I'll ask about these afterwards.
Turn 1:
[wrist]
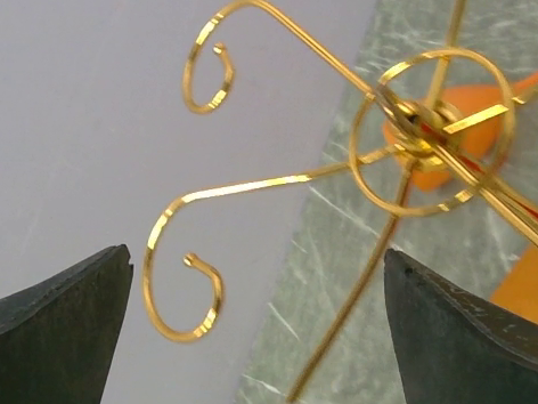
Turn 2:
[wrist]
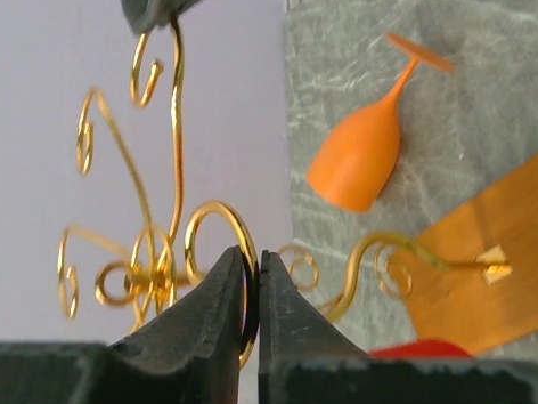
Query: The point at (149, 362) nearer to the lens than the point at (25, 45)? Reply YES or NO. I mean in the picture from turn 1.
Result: NO
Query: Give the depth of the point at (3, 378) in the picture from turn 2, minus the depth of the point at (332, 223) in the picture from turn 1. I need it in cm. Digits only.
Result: -54.2
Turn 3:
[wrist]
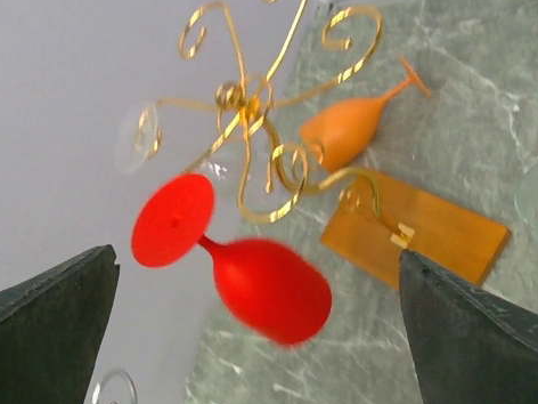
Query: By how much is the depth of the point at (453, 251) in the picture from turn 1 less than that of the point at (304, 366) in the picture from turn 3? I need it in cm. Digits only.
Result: 16.5
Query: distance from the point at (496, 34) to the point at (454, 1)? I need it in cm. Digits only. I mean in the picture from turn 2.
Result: 6.3
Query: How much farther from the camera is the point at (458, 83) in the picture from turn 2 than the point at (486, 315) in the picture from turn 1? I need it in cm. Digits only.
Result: 37.8
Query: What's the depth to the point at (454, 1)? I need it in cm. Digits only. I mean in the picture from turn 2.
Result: 47.8
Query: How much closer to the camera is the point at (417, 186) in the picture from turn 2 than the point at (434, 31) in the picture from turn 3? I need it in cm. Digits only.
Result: 19.4
